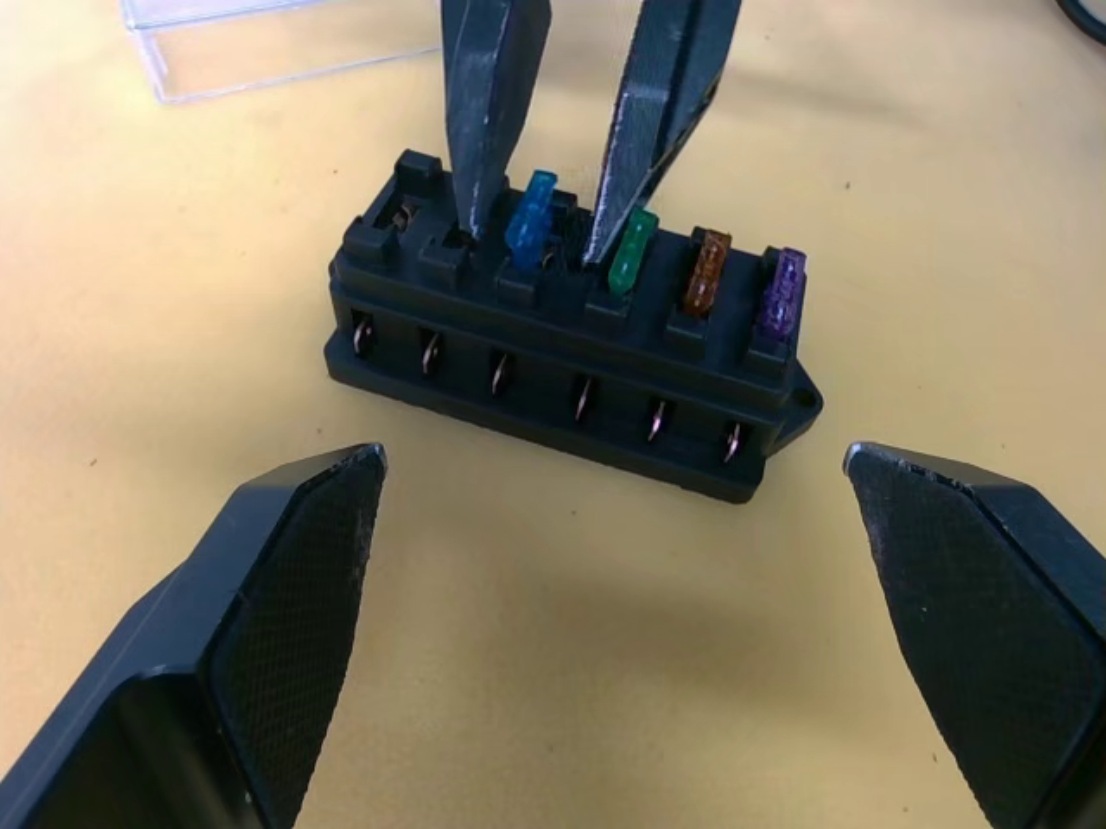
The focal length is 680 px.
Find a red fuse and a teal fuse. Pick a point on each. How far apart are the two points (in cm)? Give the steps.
Red fuse: pixel (716, 242), depth ≈ 13.0 cm
Teal fuse: pixel (643, 223), depth ≈ 12.6 cm
Gap across the image ≈ 1.5 cm
Depth gap = 13.0 − 12.6 = 0.4 cm
Straight-line distance = √(gap across the image² + depth gap²) = √(1.5² + 0.4²) = 1.6 cm
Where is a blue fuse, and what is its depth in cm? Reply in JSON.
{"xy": [531, 223], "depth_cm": 12.8}
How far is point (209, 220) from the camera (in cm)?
16.6
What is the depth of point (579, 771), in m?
0.110
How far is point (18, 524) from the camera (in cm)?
12.3
